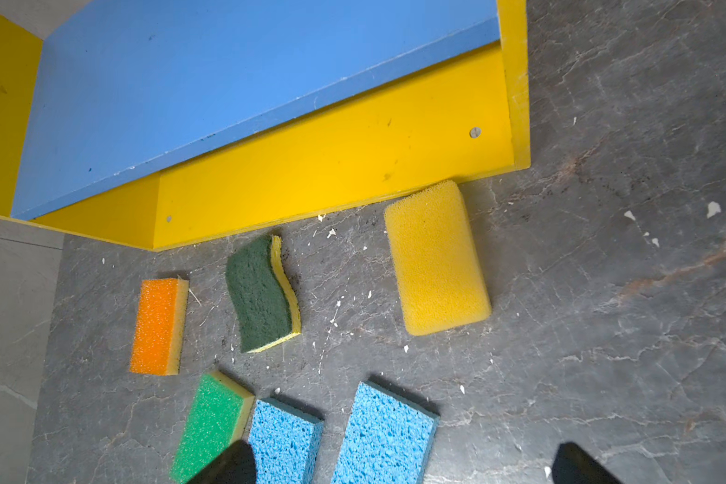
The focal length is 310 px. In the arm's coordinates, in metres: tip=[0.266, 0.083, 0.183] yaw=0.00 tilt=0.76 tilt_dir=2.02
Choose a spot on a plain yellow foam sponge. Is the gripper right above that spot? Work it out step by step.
Plain yellow foam sponge: pixel (445, 301)
Going straight down, the gripper lands at: (492, 387)
Offset right in the image ≈ -0.031 m
Offset up in the image ≈ 0.064 m
Image right, in the arm's axes = (cos(yaw), sin(yaw)) = (cos(0.00), sin(0.00)) = (1.000, 0.000)
Image up, in the arm's axes = (-sin(yaw), cos(yaw)) = (0.000, 1.000)
Move = offset right · image right + offset up · image up = -0.031 · (1.000, 0.000) + 0.064 · (0.000, 1.000) = (-0.031, 0.064) m
Target = tip + move = (0.266, 0.083) + (-0.031, 0.064) = (0.235, 0.147) m
Distance to move = √((-0.031)² + 0.064²) = 0.071 m
Lined up (within 0.02 m)? 0.071 ≥ 0.02, so no
